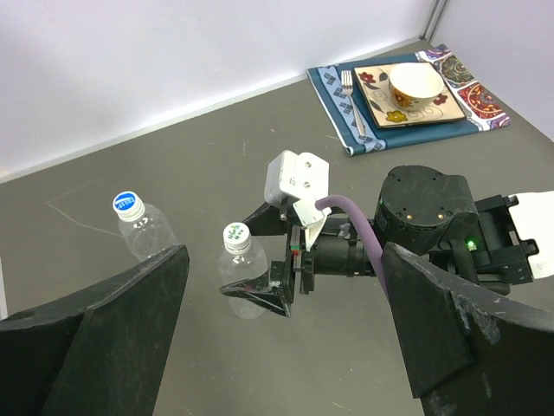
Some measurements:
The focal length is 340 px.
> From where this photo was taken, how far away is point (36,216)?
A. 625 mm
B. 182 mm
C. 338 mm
A
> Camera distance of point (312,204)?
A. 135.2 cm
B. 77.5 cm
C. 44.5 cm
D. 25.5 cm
D
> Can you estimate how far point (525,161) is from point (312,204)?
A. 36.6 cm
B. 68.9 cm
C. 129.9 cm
B
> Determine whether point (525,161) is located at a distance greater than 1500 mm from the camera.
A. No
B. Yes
A
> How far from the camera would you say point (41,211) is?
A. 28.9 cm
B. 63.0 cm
B
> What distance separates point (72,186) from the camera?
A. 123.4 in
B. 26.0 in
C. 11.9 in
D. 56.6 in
B
